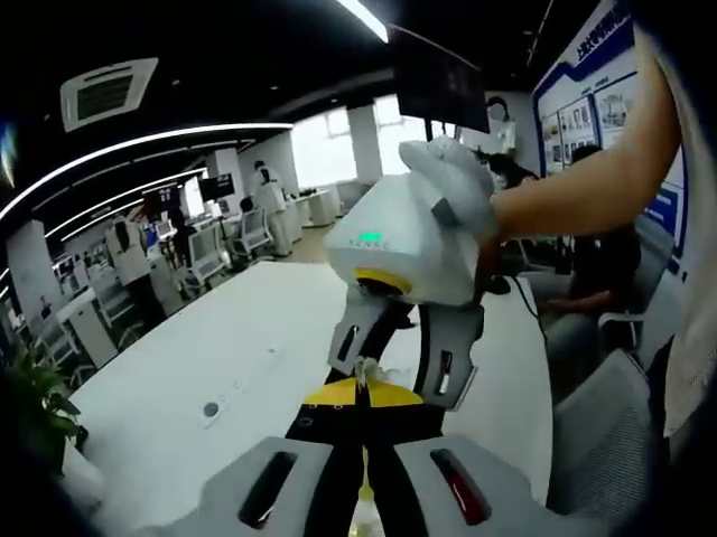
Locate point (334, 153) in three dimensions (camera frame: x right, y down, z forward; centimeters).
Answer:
(-65.6, -264.5, 501.8)

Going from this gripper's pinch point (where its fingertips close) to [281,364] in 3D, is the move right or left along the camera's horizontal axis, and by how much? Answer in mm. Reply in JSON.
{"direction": "left", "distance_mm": 178}

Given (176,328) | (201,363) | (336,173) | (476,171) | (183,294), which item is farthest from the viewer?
(336,173)

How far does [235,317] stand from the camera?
0.69m

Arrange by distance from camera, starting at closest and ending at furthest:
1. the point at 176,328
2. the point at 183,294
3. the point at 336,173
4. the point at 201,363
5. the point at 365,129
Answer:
the point at 201,363 < the point at 176,328 < the point at 183,294 < the point at 365,129 < the point at 336,173

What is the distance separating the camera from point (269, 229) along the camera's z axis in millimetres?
3484

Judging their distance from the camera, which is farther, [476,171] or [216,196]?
[216,196]

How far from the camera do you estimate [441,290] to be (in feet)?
0.33

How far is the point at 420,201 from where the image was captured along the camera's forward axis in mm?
95

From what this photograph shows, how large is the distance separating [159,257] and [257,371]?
9.169ft

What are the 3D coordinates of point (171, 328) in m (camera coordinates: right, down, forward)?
(-0.708, 0.223, 0.649)

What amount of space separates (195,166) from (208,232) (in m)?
5.13

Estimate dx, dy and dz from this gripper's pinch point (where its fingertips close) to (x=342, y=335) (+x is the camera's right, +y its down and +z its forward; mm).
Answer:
(-12, -4, 36)

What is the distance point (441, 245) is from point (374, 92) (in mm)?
5190

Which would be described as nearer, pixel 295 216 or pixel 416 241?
pixel 416 241

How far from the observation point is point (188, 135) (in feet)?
11.37

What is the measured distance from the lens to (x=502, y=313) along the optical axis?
0.51 meters

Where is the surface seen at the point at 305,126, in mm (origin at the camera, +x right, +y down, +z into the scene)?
(-1405, -3454, 4949)

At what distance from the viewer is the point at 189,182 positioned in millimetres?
5102

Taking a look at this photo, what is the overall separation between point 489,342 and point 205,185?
3.81 metres

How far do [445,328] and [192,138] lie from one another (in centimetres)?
596.4

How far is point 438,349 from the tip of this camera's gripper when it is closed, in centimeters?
4.7

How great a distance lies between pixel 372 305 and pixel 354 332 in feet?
0.07

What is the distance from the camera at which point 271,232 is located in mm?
3510

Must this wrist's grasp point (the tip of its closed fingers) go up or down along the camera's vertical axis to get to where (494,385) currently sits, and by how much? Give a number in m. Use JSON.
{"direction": "down", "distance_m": 0.159}

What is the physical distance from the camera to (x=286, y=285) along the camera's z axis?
84.8cm

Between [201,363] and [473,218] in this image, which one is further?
[201,363]
